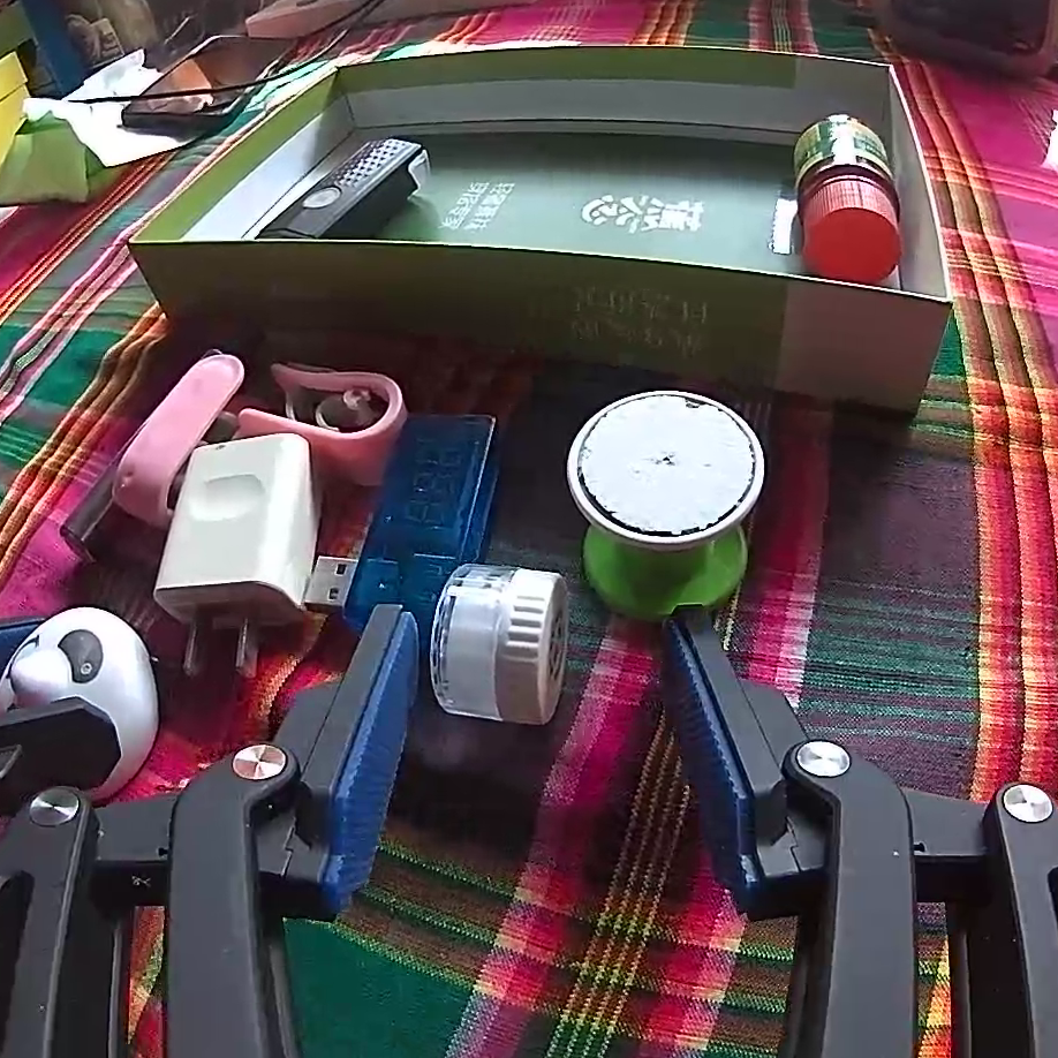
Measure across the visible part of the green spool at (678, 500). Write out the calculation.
Actual size ≈ 3.1 cm
Edge pixels: (583, 518), (763, 485)
Apparent size = sqrt((763 - 583)^2 + (518 - 485)^2) = 183 px
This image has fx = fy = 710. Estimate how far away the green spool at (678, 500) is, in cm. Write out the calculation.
Distance from the camera = focal length * actual size / apparent size = 710 * 3.1 / 183 = 12.0 cm
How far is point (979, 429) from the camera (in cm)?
15.0
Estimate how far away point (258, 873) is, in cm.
6.1
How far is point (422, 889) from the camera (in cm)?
10.7
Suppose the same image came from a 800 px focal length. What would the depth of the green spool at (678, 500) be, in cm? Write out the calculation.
Distance from the camera = focal length * actual size / apparent size = 800 * 3.1 / 183 = 13.6 cm
